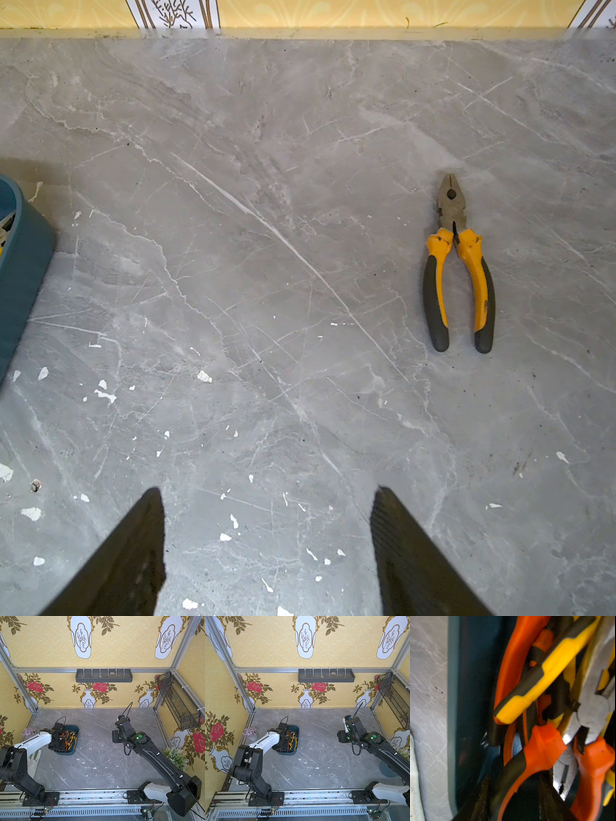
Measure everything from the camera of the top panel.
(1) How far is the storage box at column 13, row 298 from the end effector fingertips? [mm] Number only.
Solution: 353
